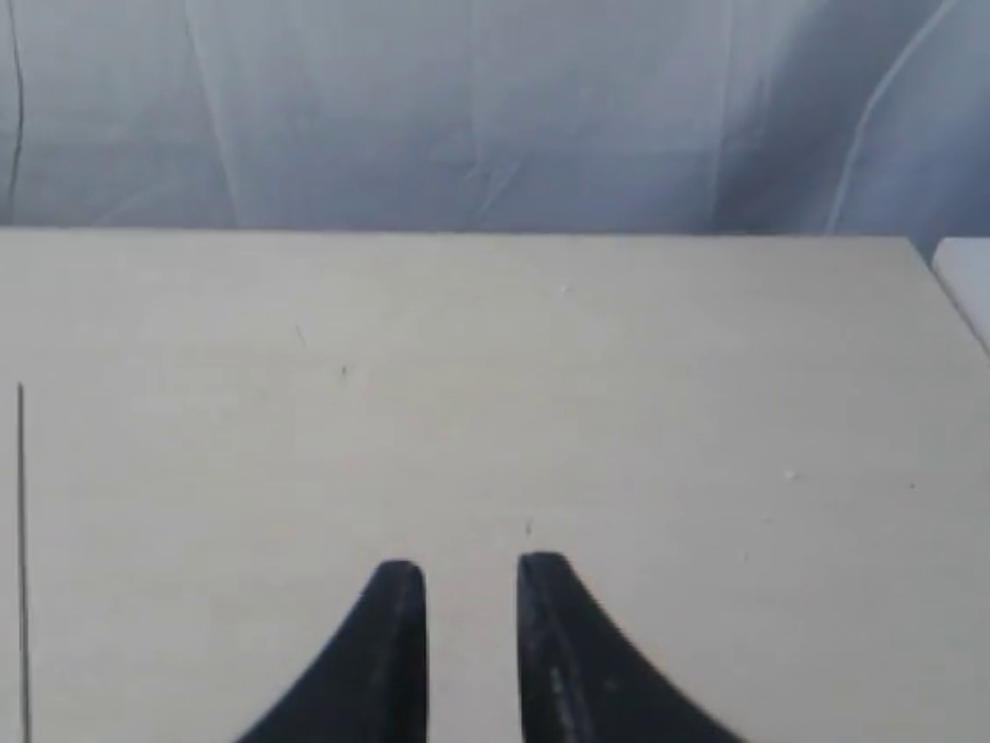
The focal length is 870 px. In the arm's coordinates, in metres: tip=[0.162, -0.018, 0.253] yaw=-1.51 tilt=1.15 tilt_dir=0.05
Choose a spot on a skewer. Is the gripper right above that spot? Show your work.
Skewer: pixel (23, 604)
Going straight down, the gripper lands: below the image
Gap right in the image ≈ -0.227 m
Gap up in the image ≈ 0.198 m
Image right, in the arm's axes = (cos(yaw), sin(yaw)) = (cos(-1.51), sin(-1.51)) = (0.061, -0.998)
Image up, in the arm's axes = (-sin(yaw), cos(yaw)) = (0.998, 0.061)
Move = gap right × image right + gap up × image up = -0.227 × (0.061, -0.998) + 0.198 × (0.998, 0.061) = (0.184, 0.239) m
Goal = tip + move = (0.162, -0.018) + (0.184, 0.239) = (0.346, 0.221) m
Length of the move = √(0.184² + 0.239²) = 0.302 m
Lined up (within 0.02 m)? 0.302 ≥ 0.02, so no
